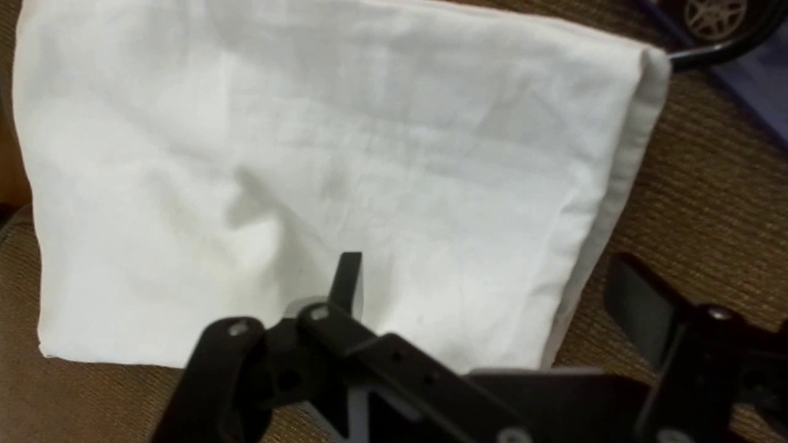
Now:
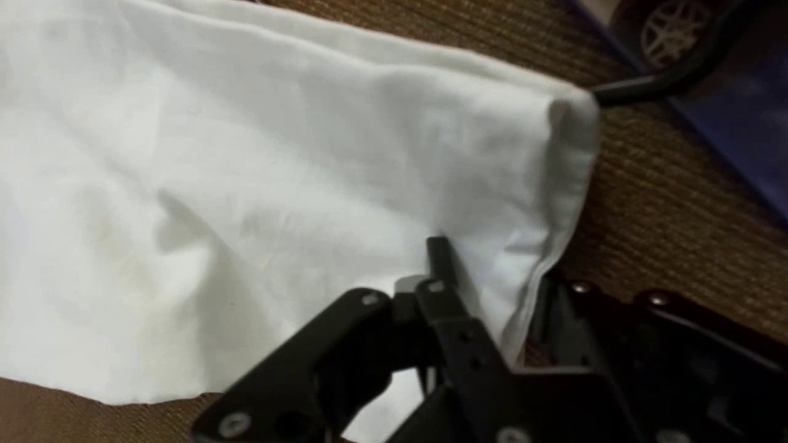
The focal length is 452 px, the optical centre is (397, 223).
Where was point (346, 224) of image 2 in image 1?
[419, 188]
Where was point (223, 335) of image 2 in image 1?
[300, 299]
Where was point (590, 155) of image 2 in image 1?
[656, 110]
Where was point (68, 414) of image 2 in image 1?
[116, 396]
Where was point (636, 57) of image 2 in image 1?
[679, 28]
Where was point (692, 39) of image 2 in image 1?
[728, 12]
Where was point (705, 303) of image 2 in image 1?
[734, 230]
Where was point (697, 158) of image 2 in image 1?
[727, 111]
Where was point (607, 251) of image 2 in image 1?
[652, 195]
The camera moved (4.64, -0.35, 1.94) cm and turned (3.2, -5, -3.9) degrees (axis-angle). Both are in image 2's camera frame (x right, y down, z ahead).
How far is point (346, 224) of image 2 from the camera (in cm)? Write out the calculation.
Match in image 1: (419, 188)
Lens distortion: small
Without the rotation = (419, 188) rotated by (-3.2, 5, 3.9) degrees = (460, 216)
Disparity in x = 460 − 346 = 114 px
Pixels from centre = 460 − 397 = 63 px
Depth = (focal length × move right − pixels from centre × move ahead) ÷ disparity = (452 × 4.64 − 63 × 1.94) ÷ 114 = (2097.28 − 122.22) ÷ 114 = 1975.06 ÷ 114 = 17.3 cm
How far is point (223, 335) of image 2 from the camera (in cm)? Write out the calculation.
Match in image 1: (300, 299)
Lens distortion: small
Without the rotation = (300, 299) rotated by (-3.2, 5, 3.9) degrees = (334, 318)
Disparity in x = 334 − 223 = 111 px
Pixels from centre = 334 − 397 = -63 px
Depth = (focal length × move right − pixels from centre × move ahead) ÷ disparity = (452 × 4.64 − (-63) × 1.94) ÷ 111 = (2097.28 − (-122.22)) ÷ 111 = 2219.5 ÷ 111 = 20.0 cm
